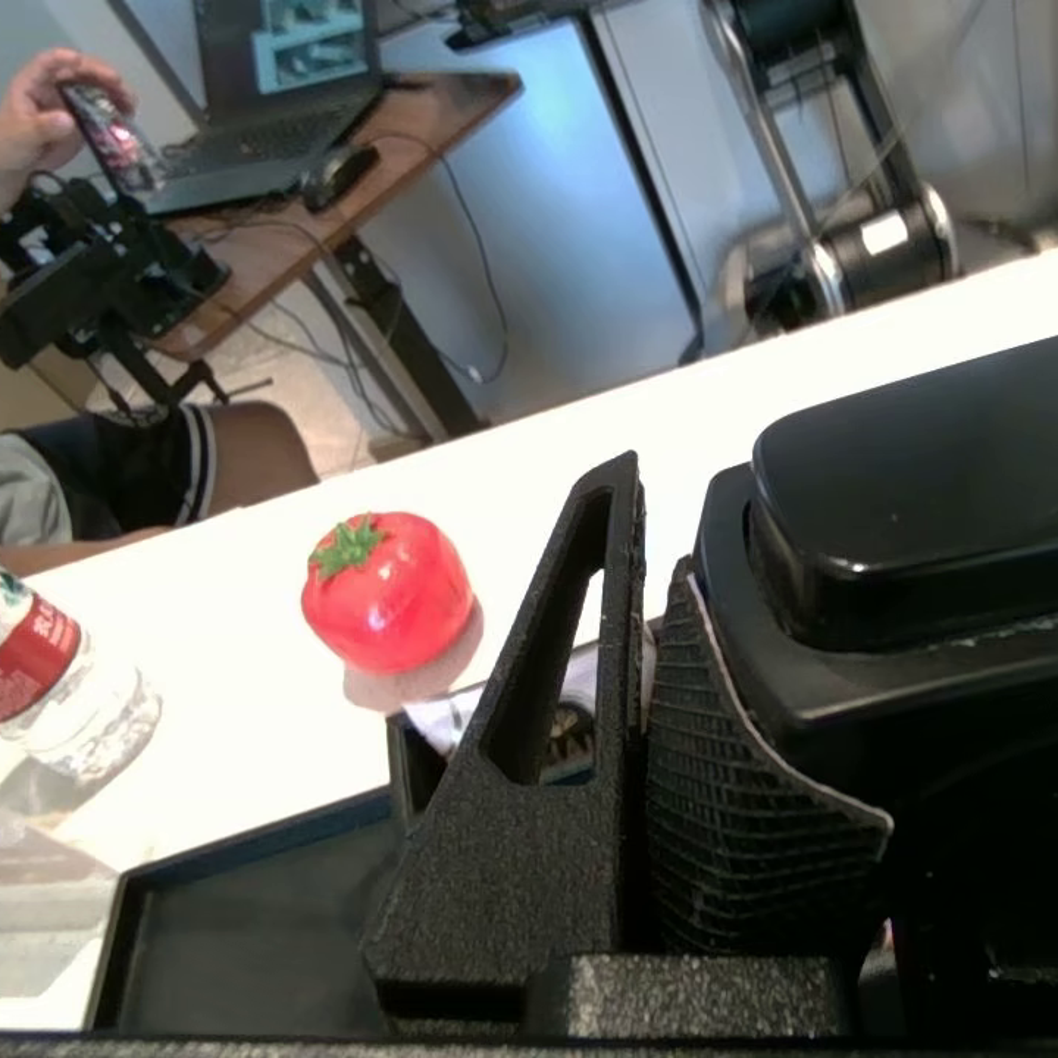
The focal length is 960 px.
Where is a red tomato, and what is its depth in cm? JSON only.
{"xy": [384, 591], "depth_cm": 43.0}
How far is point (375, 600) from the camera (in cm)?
43.0
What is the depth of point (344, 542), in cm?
45.0
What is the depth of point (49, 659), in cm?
45.8
